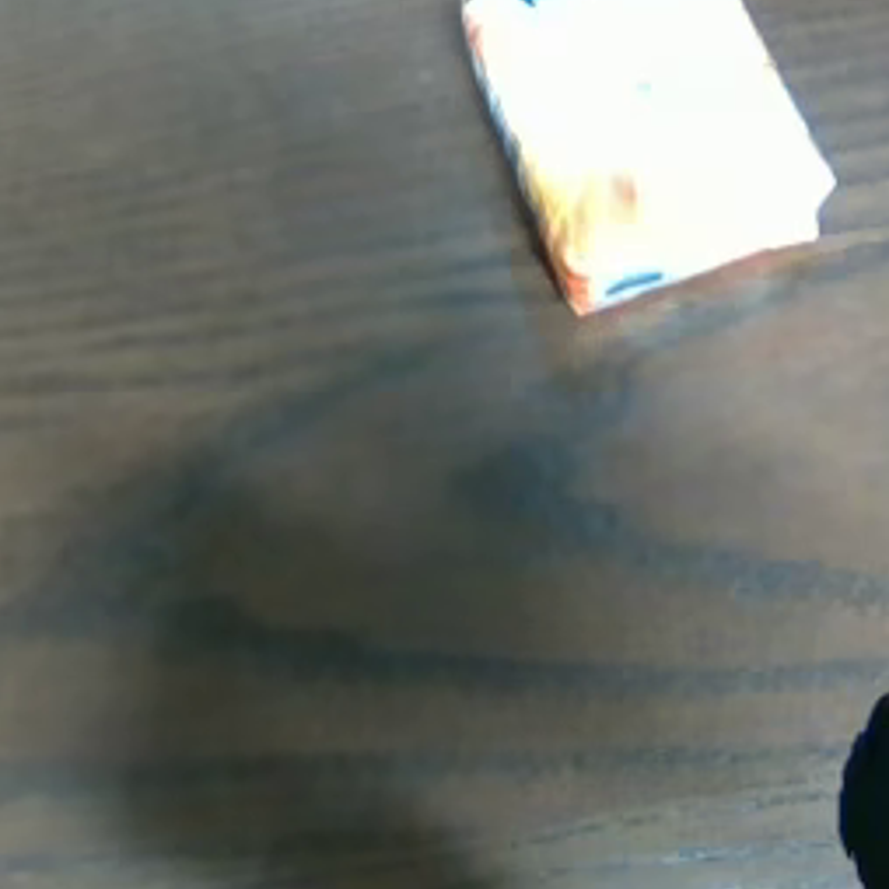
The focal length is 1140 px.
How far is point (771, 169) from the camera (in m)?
0.224
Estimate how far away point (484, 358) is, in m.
0.242
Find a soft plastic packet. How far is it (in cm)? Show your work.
Pixel: (673, 169)
Endpoints: (514, 160), (773, 63)
Span in the image = √((773 - 514)² + (160 - 63)²) = 277 px
Real span ≈ 5.4 cm
Distance from the camera = focal length × real span / span in the image = 1140 × 5.4 / 277 = 22.2 cm
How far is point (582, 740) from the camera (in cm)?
21.3
